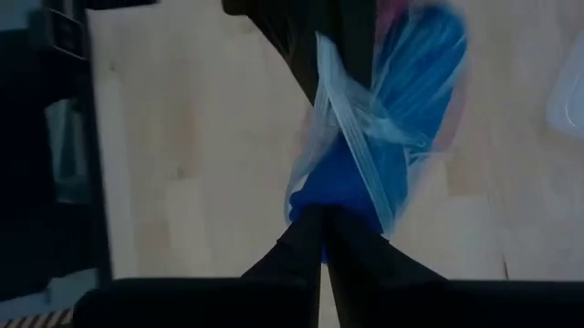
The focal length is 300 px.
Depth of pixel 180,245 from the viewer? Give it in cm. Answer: That's 32.3 cm.
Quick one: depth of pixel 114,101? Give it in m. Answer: 0.344 m from the camera.
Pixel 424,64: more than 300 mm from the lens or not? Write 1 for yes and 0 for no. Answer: 0
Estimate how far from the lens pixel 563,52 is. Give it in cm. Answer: Roughly 28.8 cm from the viewpoint.
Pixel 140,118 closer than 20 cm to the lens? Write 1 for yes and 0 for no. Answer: 0
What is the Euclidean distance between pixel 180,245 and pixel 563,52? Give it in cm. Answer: Looks like 43.8 cm.
